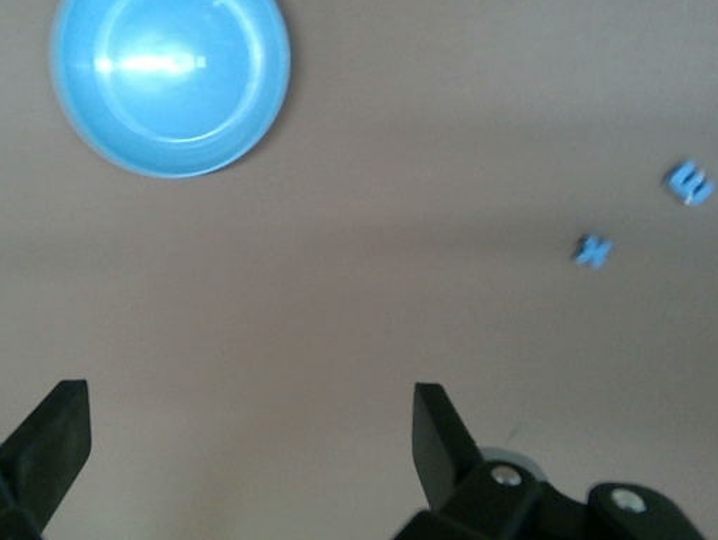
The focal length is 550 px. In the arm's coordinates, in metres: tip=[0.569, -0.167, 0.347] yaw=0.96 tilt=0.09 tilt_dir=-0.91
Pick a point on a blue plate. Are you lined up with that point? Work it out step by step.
Blue plate: pixel (172, 49)
Where the gripper would land: (284, 207)
Gap right in the image ≈ -0.095 m
Gap up in the image ≈ 0.143 m
Image right, in the arm's axes = (cos(yaw), sin(yaw)) = (cos(0.96), sin(0.96)) = (0.574, 0.819)
Image up, in the arm's axes = (-sin(yaw), cos(yaw)) = (-0.819, 0.574)
Move = gap right · image right + gap up · image up = -0.095 · (0.574, 0.819) + 0.143 · (-0.819, 0.574) = (-0.172, 0.004) m
New position = tip + move = (0.569, -0.167) + (-0.172, 0.004) = (0.397, -0.163) m
Distance to move = √((-0.172)² + 0.004²) = 0.172 m
Lined up (within 0.02 m)? 0.172 ≥ 0.02, so no
